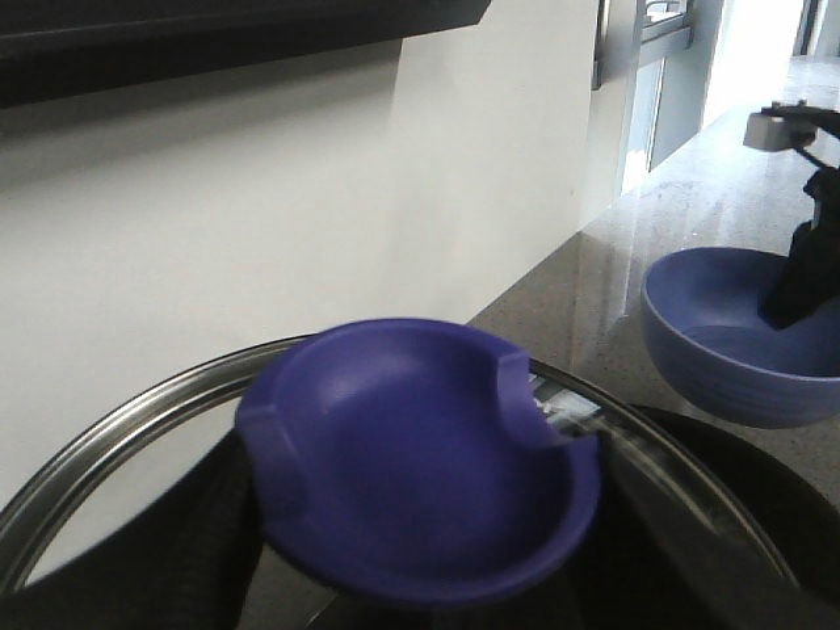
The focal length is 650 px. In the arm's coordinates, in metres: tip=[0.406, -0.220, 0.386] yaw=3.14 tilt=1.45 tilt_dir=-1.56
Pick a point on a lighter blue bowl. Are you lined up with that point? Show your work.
Lighter blue bowl: at (754, 374)
Spot straight below the gripper: (418, 472)
Error right in the picture ≈ 0.174 m
Error up in the picture ≈ 0.198 m
Picture right, in the arm's axes = (cos(yaw), sin(yaw)) = (cos(3.14), sin(3.14)) = (-1.000, 0.002)
Picture up, in the arm's axes = (-sin(yaw), cos(yaw)) = (-0.002, -1.000)
Move = error right × picture right + error up × picture up = 0.174 × (-1.000, 0.002) + 0.198 × (-0.002, -1.000) = (-0.174, -0.198) m
Target = tip + move = (0.406, -0.220) + (-0.174, -0.198) = (0.232, -0.418) m
Distance to move = √((-0.174)² + (-0.198)²) = 0.264 m
Lined up (within 0.02 m)? 0.264 ≥ 0.02, so no
